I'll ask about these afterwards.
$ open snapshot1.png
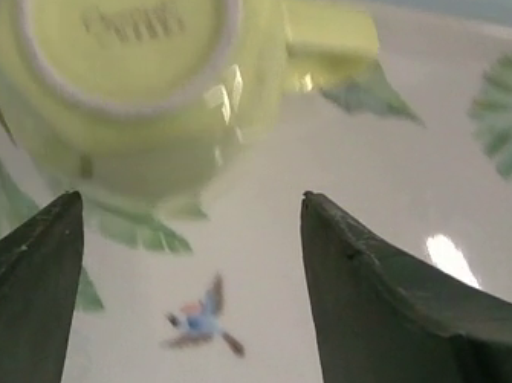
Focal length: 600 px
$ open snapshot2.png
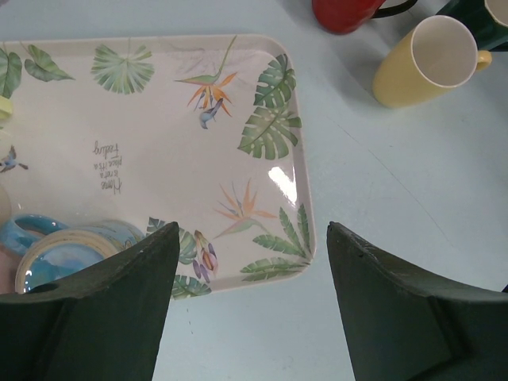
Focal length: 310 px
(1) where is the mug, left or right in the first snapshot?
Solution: Left.
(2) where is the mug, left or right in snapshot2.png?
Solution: Right.
